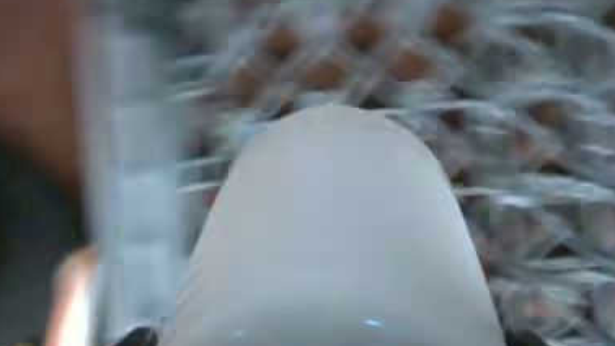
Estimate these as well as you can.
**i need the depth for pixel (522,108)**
roughly 33.4cm

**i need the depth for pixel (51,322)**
roughly 36.8cm

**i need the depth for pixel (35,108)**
roughly 38.1cm

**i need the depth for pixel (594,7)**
roughly 33.1cm

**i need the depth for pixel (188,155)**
roughly 35.3cm

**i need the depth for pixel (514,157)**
roughly 33.3cm

